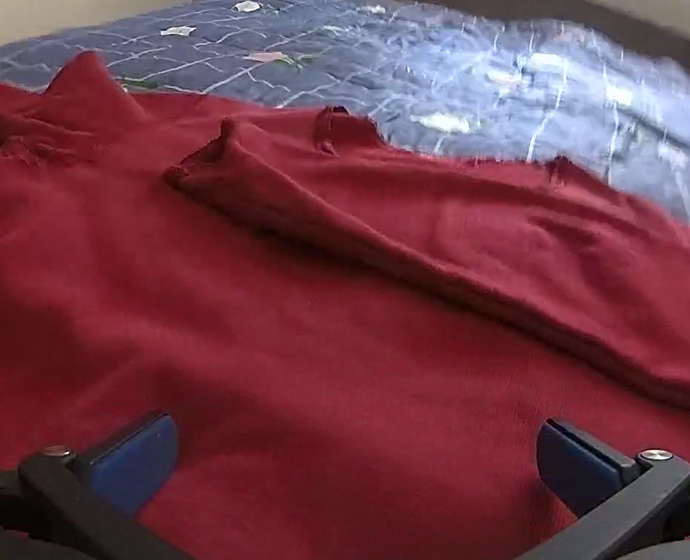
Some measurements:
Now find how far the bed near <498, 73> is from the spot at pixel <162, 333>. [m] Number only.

0.628

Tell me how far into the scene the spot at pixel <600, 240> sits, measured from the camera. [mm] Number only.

251

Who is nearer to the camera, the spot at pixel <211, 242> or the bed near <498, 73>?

spot at pixel <211, 242>

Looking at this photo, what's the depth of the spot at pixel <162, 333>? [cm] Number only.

18.0

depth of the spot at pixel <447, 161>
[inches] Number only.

14.0

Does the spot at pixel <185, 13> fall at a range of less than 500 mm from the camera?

no

